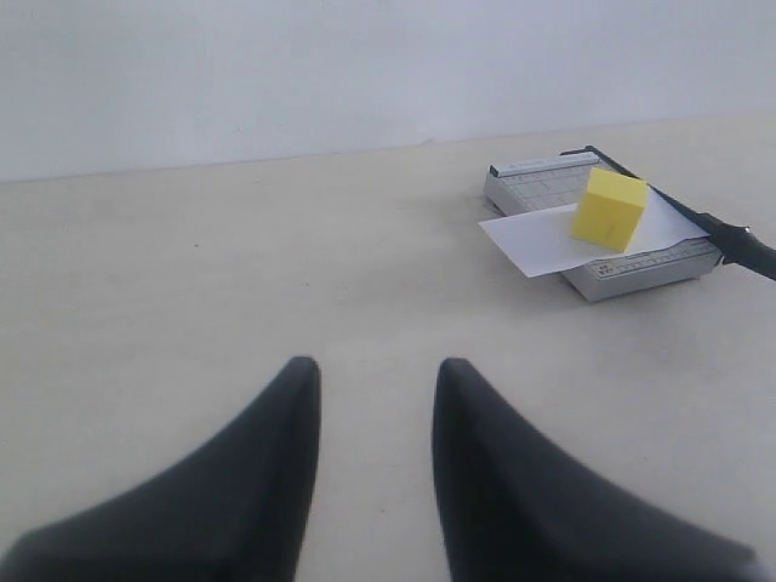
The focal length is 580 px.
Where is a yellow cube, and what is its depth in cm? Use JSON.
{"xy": [612, 205], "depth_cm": 62.1}
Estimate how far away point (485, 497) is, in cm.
7.6
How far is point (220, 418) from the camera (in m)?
0.48
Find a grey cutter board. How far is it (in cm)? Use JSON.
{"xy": [526, 187], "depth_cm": 73.5}
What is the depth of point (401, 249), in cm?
67.4
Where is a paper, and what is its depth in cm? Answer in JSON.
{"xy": [535, 239], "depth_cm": 65.1}
